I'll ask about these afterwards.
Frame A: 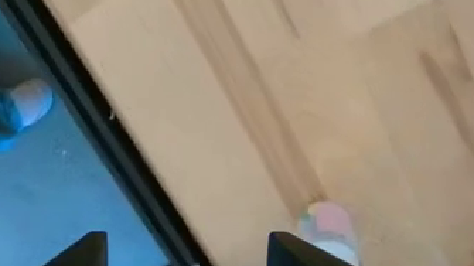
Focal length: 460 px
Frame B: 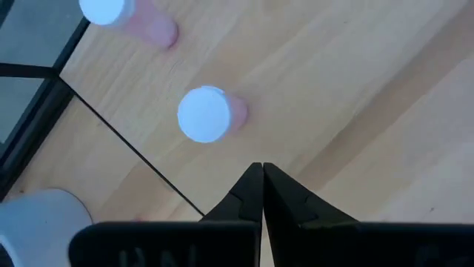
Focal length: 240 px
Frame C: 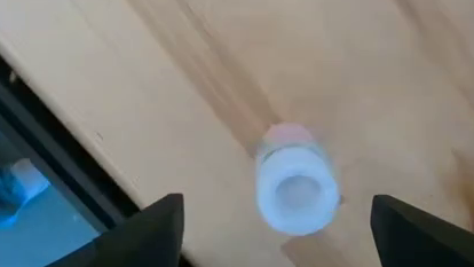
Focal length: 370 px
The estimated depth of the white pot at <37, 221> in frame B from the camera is 22.4 cm.
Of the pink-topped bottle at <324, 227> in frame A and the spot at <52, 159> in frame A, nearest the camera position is the pink-topped bottle at <324, 227> in frame A.
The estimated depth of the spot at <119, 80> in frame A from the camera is 29.3 cm.
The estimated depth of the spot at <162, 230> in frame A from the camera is 32.8 cm.
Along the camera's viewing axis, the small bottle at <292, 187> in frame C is 14.2 cm out.
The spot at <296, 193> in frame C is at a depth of 14.2 cm.
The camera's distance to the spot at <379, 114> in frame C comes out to 19.1 cm.
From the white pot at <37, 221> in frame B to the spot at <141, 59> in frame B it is 18.6 cm.
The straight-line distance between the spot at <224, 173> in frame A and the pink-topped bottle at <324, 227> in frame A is 7.1 cm.
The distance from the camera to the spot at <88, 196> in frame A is 134.2 cm.
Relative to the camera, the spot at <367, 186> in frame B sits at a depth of 20.3 cm.
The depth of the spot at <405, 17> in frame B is 14.5 cm.
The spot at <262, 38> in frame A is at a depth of 27.1 cm.
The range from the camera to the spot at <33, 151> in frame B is 26.9 cm.
